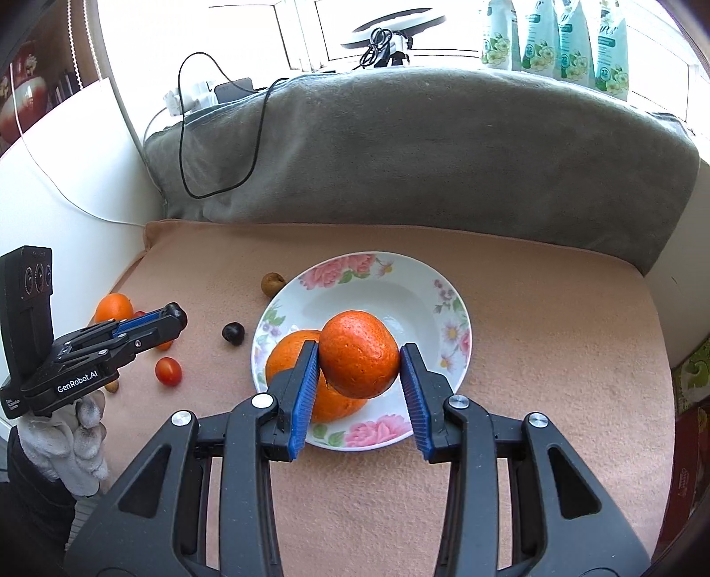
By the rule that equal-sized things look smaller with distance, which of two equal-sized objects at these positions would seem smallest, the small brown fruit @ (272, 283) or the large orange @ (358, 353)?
the small brown fruit
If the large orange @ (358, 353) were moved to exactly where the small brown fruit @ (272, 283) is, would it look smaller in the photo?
yes
